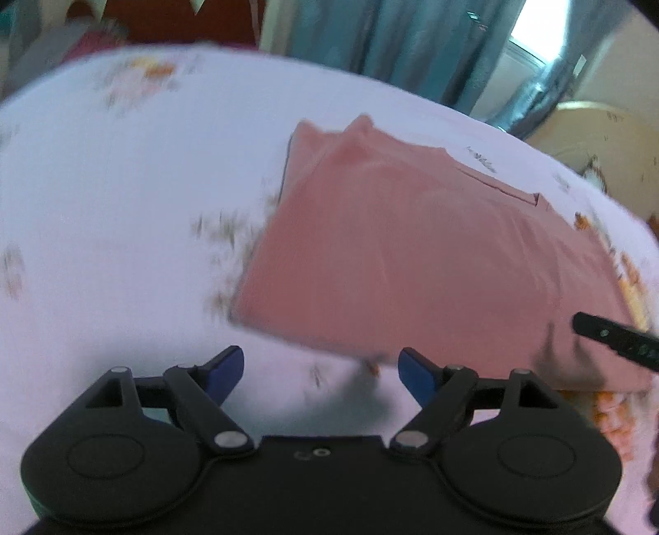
Looking at the point at [383, 112] and the point at [394, 147], what sits nearer the lens is the point at [394, 147].
The range offset of the point at [135, 52] beyond the point at [433, 339] is 0.196 m.
The image puts the point at [493, 248] at a depth of 0.262 m.
Between the point at [394, 147] and the point at [383, 112], the distance is 0.104 m.
Taking the point at [239, 223] as the reference, the point at [508, 168] is farther away by 0.184 m.
